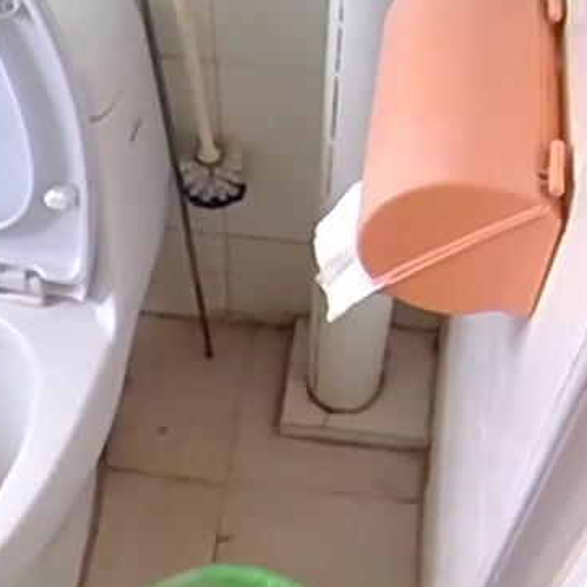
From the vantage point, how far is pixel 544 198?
63.6cm

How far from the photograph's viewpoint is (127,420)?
4.664 feet

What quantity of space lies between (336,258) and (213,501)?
0.796 meters

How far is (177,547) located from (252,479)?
0.167 meters

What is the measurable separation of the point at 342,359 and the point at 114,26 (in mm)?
555

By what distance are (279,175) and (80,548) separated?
1.890 ft

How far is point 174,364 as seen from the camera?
4.906 feet

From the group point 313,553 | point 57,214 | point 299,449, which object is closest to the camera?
point 57,214

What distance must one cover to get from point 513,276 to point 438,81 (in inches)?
5.60

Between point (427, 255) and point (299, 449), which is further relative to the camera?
point (299, 449)

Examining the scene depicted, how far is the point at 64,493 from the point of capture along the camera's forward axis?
131.3 centimetres

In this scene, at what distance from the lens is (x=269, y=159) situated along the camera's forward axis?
1357 mm

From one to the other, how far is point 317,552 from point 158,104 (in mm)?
604

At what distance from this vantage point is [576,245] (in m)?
0.672

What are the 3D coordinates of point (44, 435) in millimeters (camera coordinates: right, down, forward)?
(-268, 153, 1056)

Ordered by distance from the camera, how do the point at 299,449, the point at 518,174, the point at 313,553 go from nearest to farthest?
the point at 518,174 < the point at 313,553 < the point at 299,449

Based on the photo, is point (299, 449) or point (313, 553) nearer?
point (313, 553)

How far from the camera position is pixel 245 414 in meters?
1.488

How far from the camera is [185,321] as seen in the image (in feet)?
5.042

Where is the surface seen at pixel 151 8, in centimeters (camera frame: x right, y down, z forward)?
(-16.0, -32.0, 115.6)

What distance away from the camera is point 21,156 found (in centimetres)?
102.3

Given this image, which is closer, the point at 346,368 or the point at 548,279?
the point at 548,279

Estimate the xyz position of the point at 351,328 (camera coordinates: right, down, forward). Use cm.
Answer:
(8.4, 5.1, 142.2)
